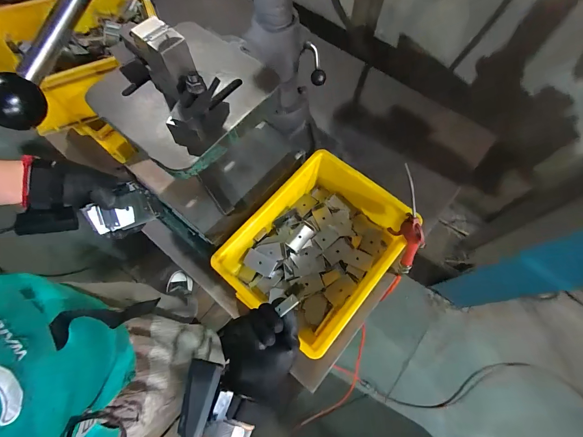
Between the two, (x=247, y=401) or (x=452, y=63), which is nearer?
(x=247, y=401)

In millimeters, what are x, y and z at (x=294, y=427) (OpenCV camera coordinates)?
(13, 824, 1161)

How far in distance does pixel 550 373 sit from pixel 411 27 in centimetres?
147.1

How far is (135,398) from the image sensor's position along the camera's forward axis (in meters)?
0.447

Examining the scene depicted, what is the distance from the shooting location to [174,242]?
67.2cm

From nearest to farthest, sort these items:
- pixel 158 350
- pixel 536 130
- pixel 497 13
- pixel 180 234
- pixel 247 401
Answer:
pixel 247 401, pixel 158 350, pixel 180 234, pixel 497 13, pixel 536 130

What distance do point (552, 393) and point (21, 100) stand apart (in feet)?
5.721

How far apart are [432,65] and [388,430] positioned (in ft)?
4.487

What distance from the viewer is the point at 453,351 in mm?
1257

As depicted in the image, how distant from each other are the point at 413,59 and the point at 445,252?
865 millimetres

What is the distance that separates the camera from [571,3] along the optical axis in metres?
0.766

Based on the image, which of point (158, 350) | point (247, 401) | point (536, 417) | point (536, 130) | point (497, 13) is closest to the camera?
point (247, 401)

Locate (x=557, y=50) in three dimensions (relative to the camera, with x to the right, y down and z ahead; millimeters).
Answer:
(728, -461, 807)

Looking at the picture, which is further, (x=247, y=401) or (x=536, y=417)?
(x=536, y=417)

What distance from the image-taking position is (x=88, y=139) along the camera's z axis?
2.557 ft

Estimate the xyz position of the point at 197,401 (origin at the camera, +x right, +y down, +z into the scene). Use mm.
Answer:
(-94, 185, 296)

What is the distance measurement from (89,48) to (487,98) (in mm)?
1212

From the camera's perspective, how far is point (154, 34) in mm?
397

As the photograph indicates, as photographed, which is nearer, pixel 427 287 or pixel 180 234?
pixel 180 234

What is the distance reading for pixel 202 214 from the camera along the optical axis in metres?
0.641

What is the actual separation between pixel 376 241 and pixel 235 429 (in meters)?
0.450

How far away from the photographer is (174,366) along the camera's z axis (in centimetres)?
64.6

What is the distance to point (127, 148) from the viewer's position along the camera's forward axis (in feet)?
2.388
